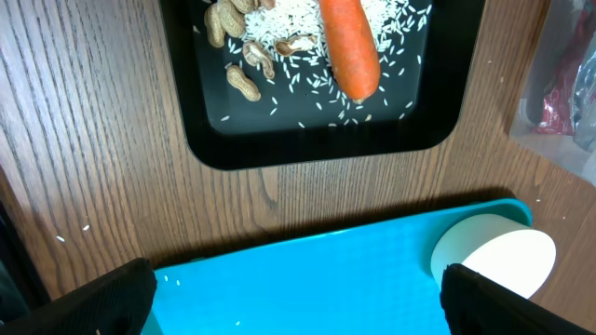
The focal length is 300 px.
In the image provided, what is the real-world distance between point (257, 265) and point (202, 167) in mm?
113

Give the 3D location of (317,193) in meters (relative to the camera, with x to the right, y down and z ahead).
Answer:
(0.016, 0.022, 0.268)

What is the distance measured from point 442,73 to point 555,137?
0.132 metres

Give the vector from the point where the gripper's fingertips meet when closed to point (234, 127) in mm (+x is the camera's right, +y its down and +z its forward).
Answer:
(-47, -64, 130)

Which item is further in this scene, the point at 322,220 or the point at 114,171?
the point at 322,220

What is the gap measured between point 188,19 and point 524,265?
0.364 meters

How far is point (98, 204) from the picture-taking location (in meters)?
0.234

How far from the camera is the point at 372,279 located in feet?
1.086

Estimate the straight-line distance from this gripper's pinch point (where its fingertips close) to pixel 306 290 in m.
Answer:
0.242

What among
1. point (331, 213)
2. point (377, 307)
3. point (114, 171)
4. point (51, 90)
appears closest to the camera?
point (51, 90)

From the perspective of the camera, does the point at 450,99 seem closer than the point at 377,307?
Yes

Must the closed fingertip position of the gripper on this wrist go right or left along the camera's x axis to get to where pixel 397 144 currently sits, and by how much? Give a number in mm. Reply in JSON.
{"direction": "right", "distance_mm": 75}

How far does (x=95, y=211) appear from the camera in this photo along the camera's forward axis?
23.7 centimetres

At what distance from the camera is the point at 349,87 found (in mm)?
204

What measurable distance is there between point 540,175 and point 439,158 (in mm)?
130

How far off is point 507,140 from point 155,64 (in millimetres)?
307

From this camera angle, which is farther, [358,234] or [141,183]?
[358,234]

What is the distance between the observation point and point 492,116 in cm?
26.8

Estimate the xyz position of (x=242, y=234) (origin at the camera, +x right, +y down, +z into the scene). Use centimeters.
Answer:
(-5.1, 6.0, 27.3)

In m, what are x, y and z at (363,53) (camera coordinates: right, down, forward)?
(0.041, -0.073, 0.190)

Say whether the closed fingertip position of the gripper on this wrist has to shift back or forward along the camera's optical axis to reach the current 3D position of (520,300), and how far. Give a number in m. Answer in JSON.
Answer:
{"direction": "back", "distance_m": 0.027}

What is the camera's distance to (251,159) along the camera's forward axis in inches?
8.20

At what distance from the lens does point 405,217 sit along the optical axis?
0.958 feet

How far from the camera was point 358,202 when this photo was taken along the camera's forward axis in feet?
0.926

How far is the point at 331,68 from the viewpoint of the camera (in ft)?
0.679

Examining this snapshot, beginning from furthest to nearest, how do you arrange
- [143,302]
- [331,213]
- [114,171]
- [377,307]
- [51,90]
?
1. [377,307]
2. [331,213]
3. [114,171]
4. [51,90]
5. [143,302]

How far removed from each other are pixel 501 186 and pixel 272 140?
24.5 centimetres
